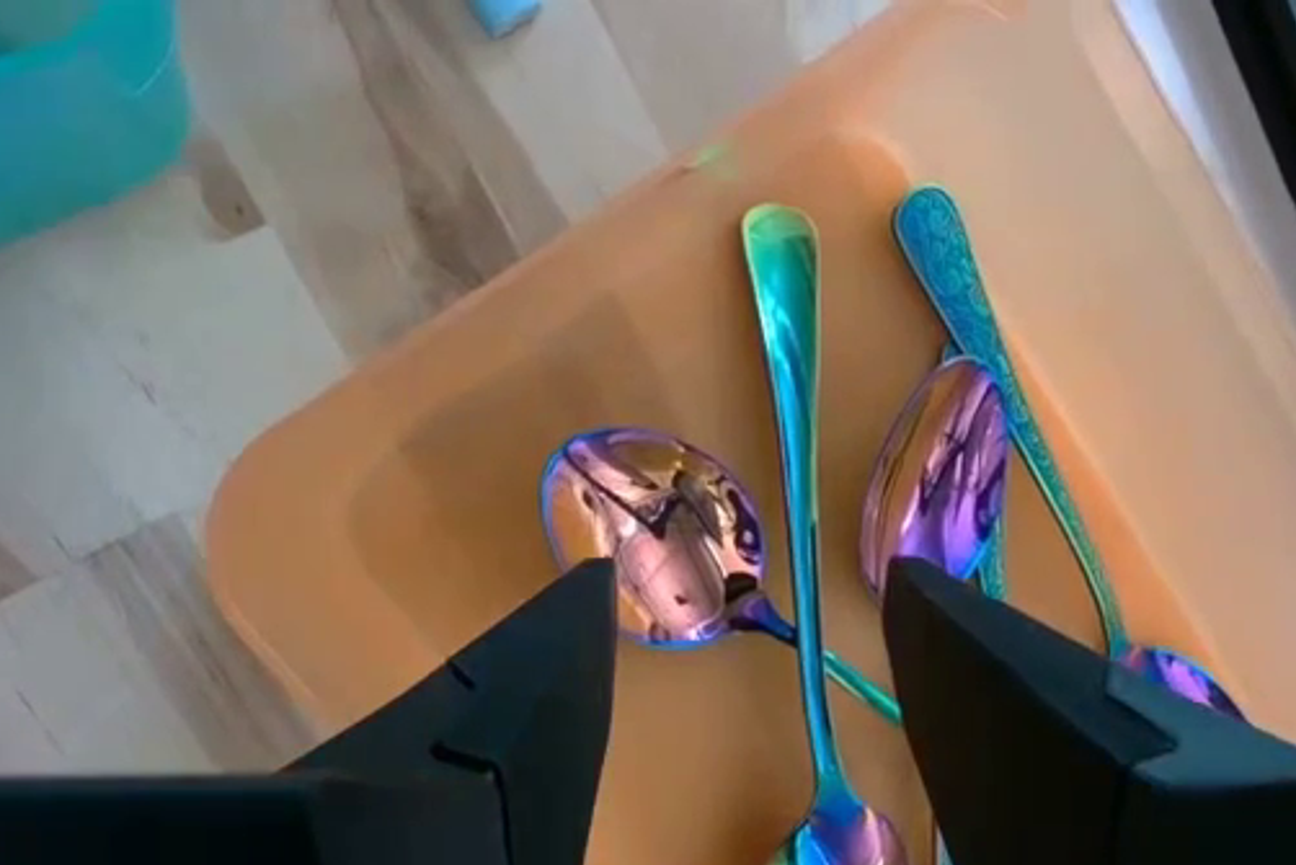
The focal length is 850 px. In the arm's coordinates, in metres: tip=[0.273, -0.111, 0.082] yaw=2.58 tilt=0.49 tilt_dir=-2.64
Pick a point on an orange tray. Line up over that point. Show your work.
Orange tray: pixel (391, 440)
Going straight down, the gripper lands at: (671, 574)
Error right in the picture ≈ -0.057 m
Error up in the picture ≈ 0.028 m
Picture right, in the arm's axes = (cos(yaw), sin(yaw)) = (cos(2.58), sin(2.58)) = (-0.846, 0.533)
Picture up, in the arm's axes = (-sin(yaw), cos(yaw)) = (-0.533, -0.846)
Move = error right × picture right + error up × picture up = -0.057 × (-0.846, 0.533) + 0.028 × (-0.533, -0.846) = (0.033, -0.054) m
Goal = tip + move = (0.273, -0.111) + (0.033, -0.054) = (0.306, -0.165) m
Length of the move = √(0.033² + (-0.054)²) = 0.063 m
Lined up before moving (within 0.02 m)? 0.063 ≥ 0.02, so no
